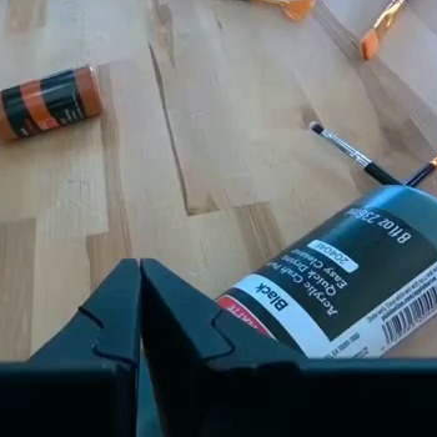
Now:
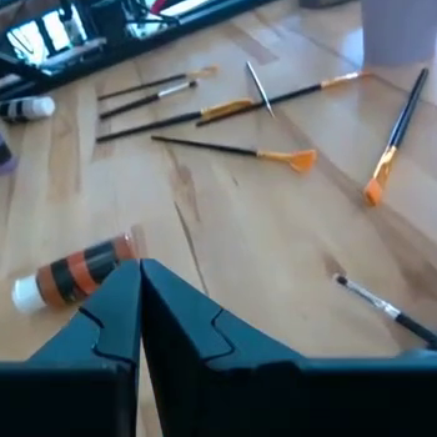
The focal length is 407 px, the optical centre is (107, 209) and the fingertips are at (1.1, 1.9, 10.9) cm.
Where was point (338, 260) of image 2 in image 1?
[317, 110]
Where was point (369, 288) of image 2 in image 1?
[344, 138]
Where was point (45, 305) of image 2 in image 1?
out of view
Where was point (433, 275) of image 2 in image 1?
[412, 131]
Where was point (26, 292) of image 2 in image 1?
out of view
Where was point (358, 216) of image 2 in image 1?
[347, 69]
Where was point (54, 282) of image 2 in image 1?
[4, 112]
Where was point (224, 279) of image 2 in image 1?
[192, 126]
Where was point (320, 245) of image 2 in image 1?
[301, 95]
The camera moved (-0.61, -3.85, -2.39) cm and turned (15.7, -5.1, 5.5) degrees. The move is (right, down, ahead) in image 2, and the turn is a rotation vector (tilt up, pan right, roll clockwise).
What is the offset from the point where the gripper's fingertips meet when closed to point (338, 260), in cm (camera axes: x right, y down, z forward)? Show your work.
In image 1: (317, 110)
Lens distortion: small
Corrected for the turn = (317, 110) rotated by (-15.7, 5.1, -5.5) degrees = (351, 200)
Parallax in y = 200 − 260 = -60 px
Pixels from centre = 200 − 209 = -9 px
Depth = (focal length × move down − pixels from centre × move ahead) / parallax = (407 × (-3.85) − (-9) × (-2.39)) / (-60) = (-1566.95 − 21.51) / (-60) = -1588.46 / (-60) = 26.5 cm
Right of the camera ≈ 15.2 cm
Down from the camera ≈ 3.4 cm
From the fingertips = (right, down, depth) − fingertips = (15.2, 3.4, 26.5) − (1.1, 1.9, 10.9) = (14.1, 1.5, 15.6) cm
Between the fingers? no
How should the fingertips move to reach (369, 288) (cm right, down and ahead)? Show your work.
In image 1: (344, 138)
Lens distortion: small
Corrected for the turn = (344, 138) rotated by (-15.7, 5.1, -5.5) degrees = (387, 224)
Parallax in y = 224 − 288 = -64 px
Pixels from centre = 224 − 209 = 15 px
Depth = (focal length × move down − pixels from centre × move ahead) / parallax = (407 × (-3.85) − 15 × (-2.39)) / (-64) = (-1566.95 − (-35.85)) / (-64) = -1531.1 / (-64) = 23.9 cm
Right of the camera ≈ 15.6 cm
Down from the camera ≈ 4.7 cm
From the fingertips = (right, down, depth) − fingertips = (15.6, 4.7, 23.9) − (1.1, 1.9, 10.9) = (14.5, 2.8, 13.0) cm
Between the fingers? no
